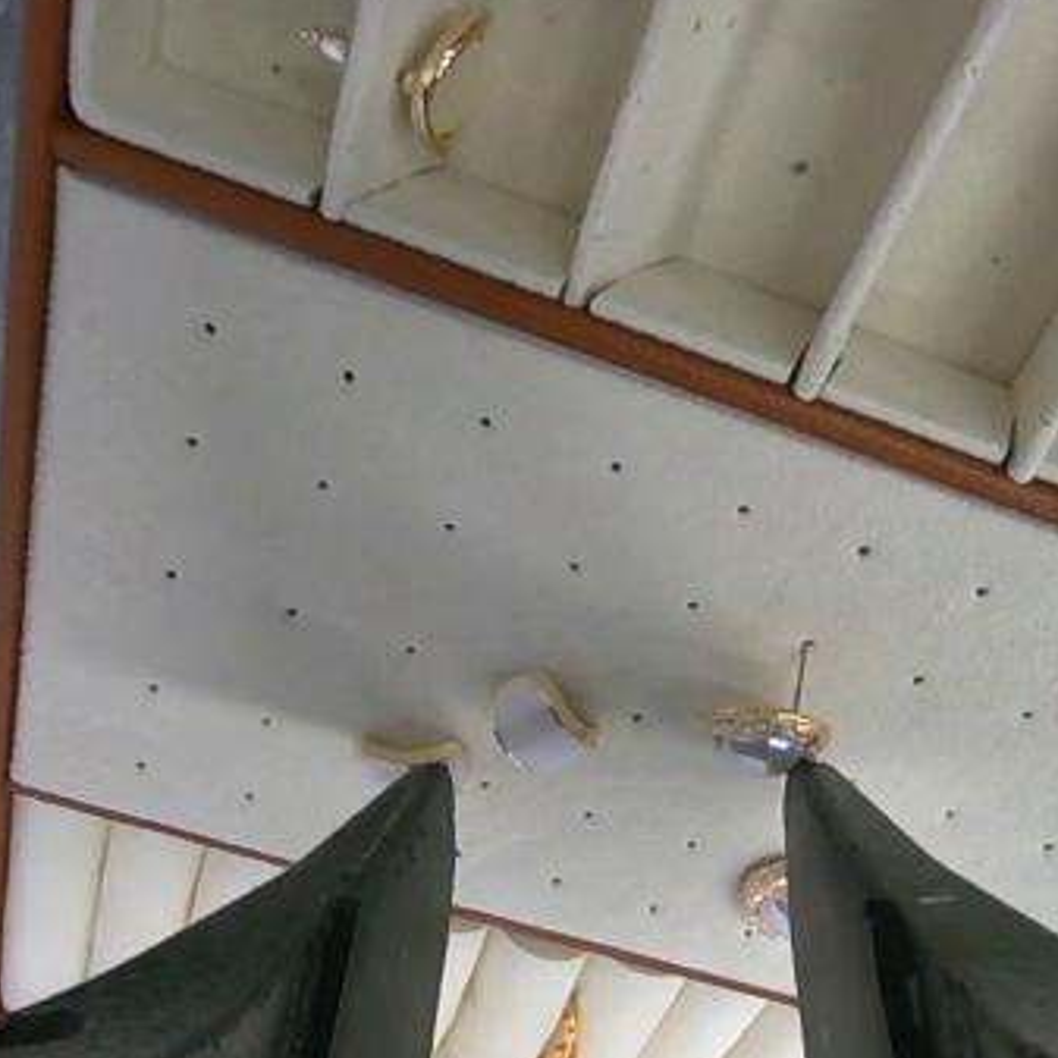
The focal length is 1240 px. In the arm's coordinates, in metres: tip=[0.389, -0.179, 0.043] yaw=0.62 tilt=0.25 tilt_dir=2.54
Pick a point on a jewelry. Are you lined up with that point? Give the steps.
Jewelry: at (419, 80)
Going straight down, the gripper lands at: (622, 744)
Gap right in the image ~ -0.019 m
Gap up in the image ~ 0.077 m
Image right, in the arm's axes = (cos(yaw), sin(yaw)) = (cos(0.62), sin(0.62)) = (0.814, 0.581)
Image up, in the arm's axes = (-sin(yaw), cos(yaw)) = (-0.581, 0.814)
Move = gap right * image right + gap up * image up = -0.019 * (0.814, 0.581) + 0.077 * (-0.581, 0.814) = (-0.060, 0.052) m
Goal = tip + move = (0.389, -0.179) + (-0.060, 0.052) = (0.329, -0.127) m
Distance to move = sqrt((-0.060)**2 + 0.052**2) = 0.079 m
Lined up (within 0.02 m)? 0.079 >= 0.02, so no
